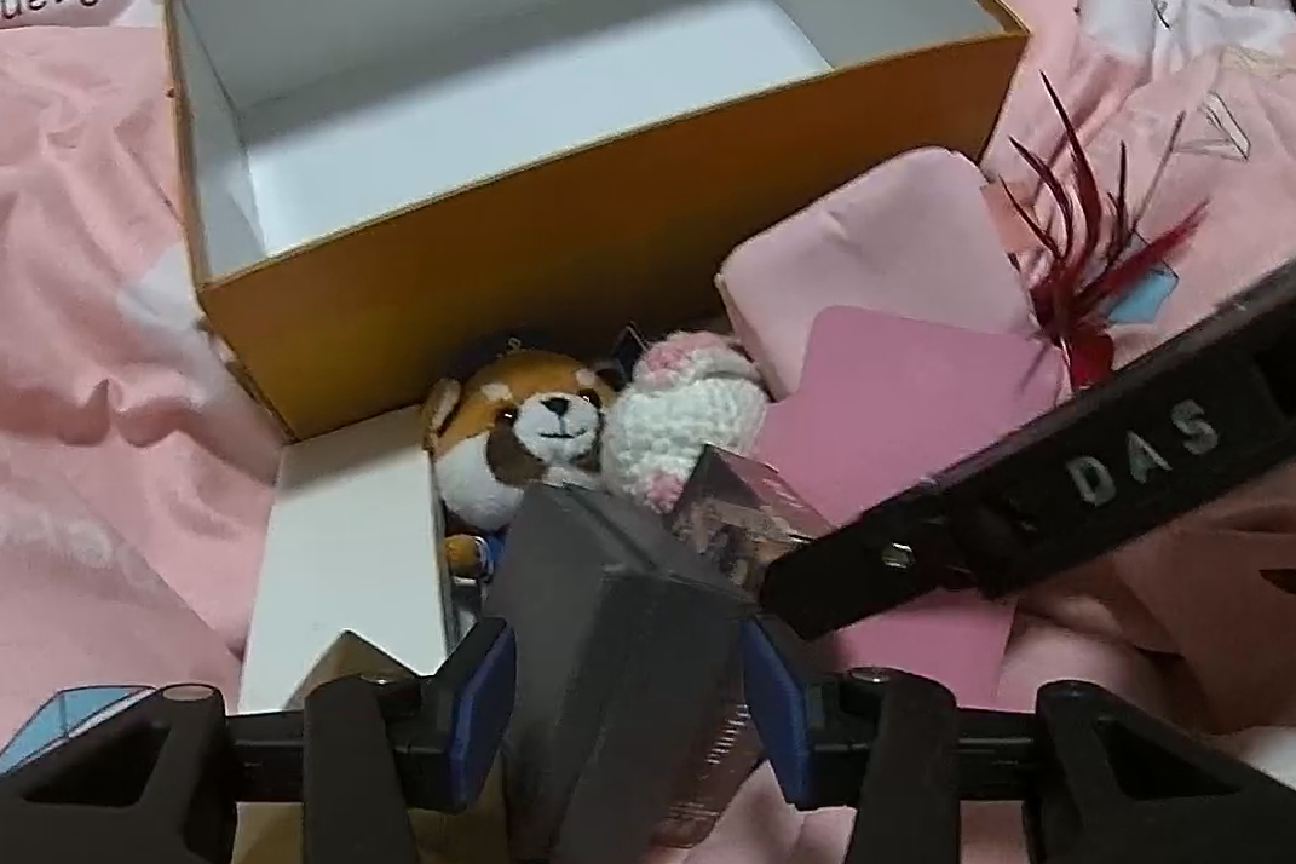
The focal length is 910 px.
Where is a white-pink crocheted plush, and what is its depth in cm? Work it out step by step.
Location: (692, 415)
Edges: (601, 472), (750, 360)
Apparent size = sqrt((750 - 601)^2 + (472 - 360)^2) = 186 px
Real size: about 5.4 cm
Distance = focal length * real size / apparent size = 910 * 5.4 / 186 = 26.4 cm
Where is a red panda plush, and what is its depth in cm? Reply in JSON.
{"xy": [529, 427], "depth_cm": 28.2}
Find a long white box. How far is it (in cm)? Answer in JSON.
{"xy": [347, 548], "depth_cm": 26.1}
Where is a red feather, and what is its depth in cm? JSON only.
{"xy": [1092, 270], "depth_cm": 28.8}
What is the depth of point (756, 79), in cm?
41.8
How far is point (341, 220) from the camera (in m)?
0.39
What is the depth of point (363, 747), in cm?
8.5
